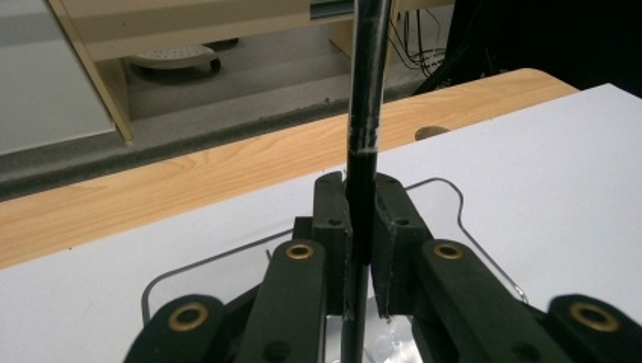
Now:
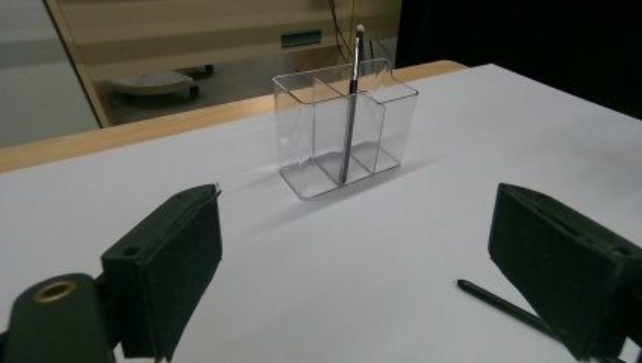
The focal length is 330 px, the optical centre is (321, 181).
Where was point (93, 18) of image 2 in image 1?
out of view
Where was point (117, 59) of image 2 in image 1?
[120, 36]
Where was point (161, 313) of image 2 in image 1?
on the gripper
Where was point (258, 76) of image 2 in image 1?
[287, 47]
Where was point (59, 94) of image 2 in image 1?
[58, 77]
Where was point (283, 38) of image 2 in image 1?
[313, 8]
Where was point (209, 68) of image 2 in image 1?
[234, 37]
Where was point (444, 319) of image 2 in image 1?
out of view
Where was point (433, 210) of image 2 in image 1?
out of view
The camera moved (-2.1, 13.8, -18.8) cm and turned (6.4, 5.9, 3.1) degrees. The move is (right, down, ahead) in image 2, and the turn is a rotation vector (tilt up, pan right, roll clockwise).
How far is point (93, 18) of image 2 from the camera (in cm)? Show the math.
Same point in image 1: out of view, so can't triangulate
Depth: about 111.0 cm
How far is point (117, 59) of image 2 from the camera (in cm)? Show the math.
Same point in image 1: (120, 36)
Lens distortion: small
Corrected for the turn = (120, 36) rotated by (-6.4, -5.9, -3.1) degrees = (73, 82)
Disparity in x = 73 - 117 = -44 px
Pixels from centre = 73 - 321 = -248 px
Depth = (focal length * move right - pixels from centre * move ahead) / disparity = (330 * (-2.1) - (-248) * (-18.8)) / (-44) = (-693 - 4662.4) / (-44) = -5355.4 / (-44) = 121.7 cm
